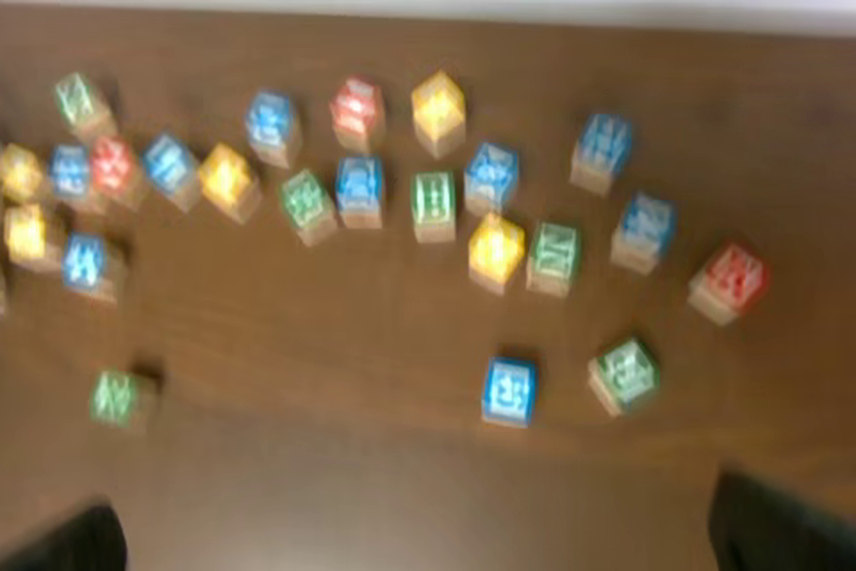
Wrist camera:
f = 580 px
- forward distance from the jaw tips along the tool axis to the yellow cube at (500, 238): 308 millimeters
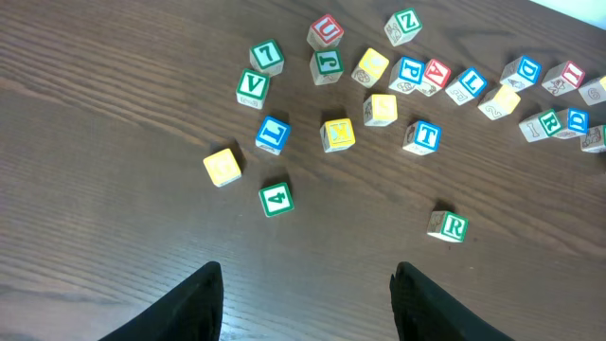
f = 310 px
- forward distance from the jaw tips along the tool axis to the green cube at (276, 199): 208 millimeters
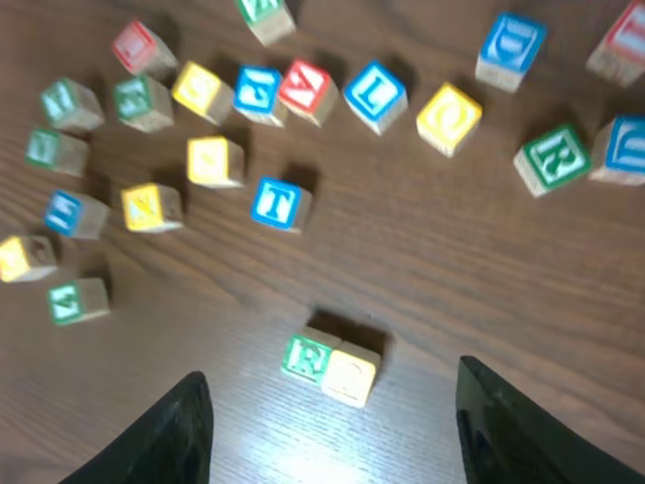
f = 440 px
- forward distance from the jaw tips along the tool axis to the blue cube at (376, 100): 225 millimeters
